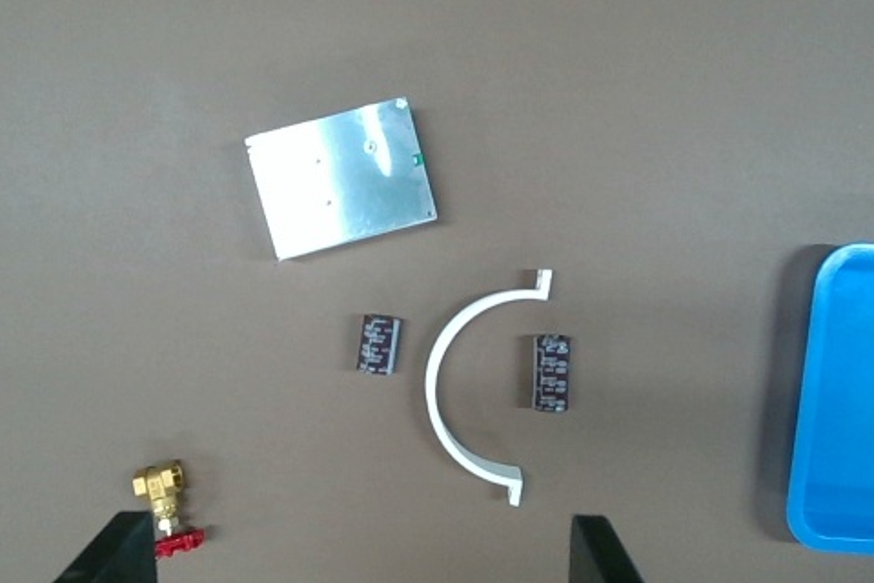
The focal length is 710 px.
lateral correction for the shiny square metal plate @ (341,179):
4.1 cm left
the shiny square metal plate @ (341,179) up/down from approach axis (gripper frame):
11.1 cm up
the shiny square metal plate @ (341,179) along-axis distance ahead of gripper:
39.9 cm
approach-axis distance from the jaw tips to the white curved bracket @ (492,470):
41.7 cm
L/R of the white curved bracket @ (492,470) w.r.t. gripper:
Right
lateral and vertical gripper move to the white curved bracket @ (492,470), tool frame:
8.2 cm right, then 12.9 cm down
